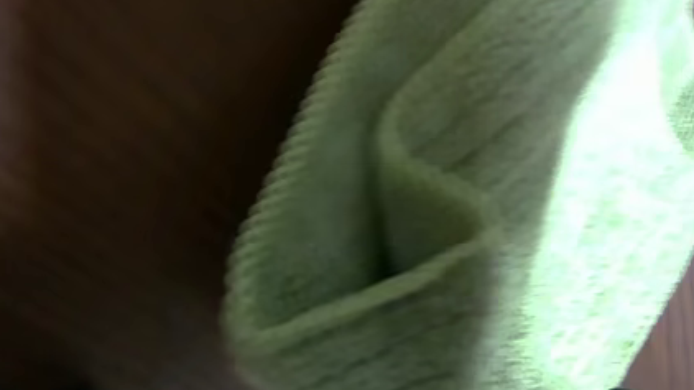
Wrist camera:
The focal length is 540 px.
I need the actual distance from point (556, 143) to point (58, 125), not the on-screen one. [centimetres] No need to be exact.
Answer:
9
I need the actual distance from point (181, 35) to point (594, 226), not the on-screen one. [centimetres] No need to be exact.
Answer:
12
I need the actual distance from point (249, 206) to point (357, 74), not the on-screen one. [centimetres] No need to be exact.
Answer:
3
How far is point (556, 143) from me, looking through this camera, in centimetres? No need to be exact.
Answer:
11
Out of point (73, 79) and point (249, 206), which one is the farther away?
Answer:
point (249, 206)
